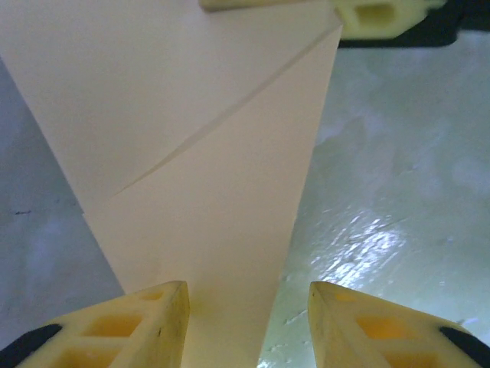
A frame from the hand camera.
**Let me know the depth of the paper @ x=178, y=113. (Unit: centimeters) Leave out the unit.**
11.0

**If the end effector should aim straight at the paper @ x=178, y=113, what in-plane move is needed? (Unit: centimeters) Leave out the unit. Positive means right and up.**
(-2.6, 4.1)

